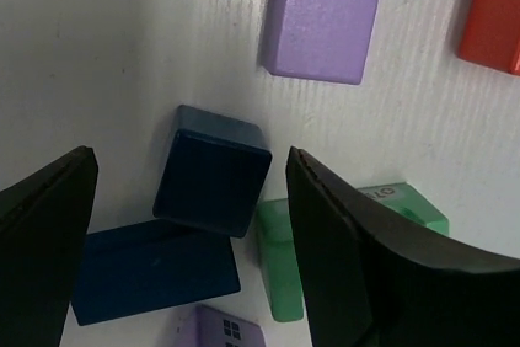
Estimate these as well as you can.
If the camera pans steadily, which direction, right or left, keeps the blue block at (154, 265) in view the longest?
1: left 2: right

1

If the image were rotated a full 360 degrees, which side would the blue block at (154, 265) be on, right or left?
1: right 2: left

2

